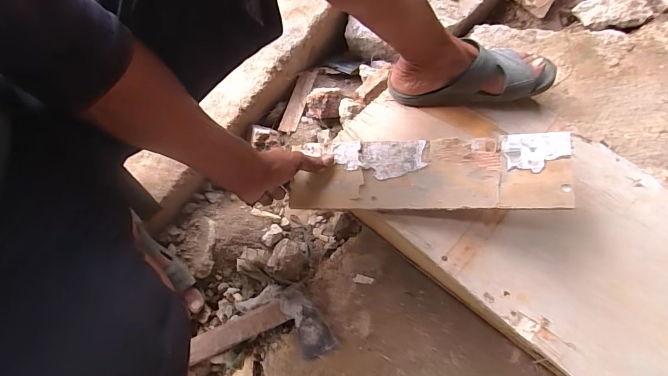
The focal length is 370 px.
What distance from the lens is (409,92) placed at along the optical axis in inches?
24.07

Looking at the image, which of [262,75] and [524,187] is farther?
[262,75]

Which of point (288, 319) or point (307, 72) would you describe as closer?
point (288, 319)

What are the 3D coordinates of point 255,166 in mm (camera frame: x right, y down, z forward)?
(-96, -26, 448)

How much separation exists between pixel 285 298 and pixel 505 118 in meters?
0.463

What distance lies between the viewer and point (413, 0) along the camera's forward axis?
44.7cm

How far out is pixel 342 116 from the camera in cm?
68.0

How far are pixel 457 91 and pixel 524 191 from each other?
0.672 feet

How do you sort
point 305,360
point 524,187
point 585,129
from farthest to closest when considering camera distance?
1. point 585,129
2. point 305,360
3. point 524,187

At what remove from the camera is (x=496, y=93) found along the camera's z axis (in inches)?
23.64

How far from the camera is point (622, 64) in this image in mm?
683

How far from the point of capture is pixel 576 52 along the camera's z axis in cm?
69.7

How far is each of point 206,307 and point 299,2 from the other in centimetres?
57.5

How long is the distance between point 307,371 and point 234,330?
12.3cm

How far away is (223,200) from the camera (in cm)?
65.7

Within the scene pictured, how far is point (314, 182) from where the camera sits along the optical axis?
55.4 centimetres

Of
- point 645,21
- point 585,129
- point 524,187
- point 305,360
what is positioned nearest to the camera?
point 524,187

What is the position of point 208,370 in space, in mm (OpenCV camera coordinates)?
(-196, 284, 578)

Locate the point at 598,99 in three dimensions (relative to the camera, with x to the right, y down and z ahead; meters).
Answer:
(0.471, -0.157, 0.661)

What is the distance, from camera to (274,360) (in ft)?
1.820

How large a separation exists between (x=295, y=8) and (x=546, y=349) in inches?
26.81

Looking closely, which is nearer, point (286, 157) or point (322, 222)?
point (286, 157)

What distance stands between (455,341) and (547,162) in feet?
0.935
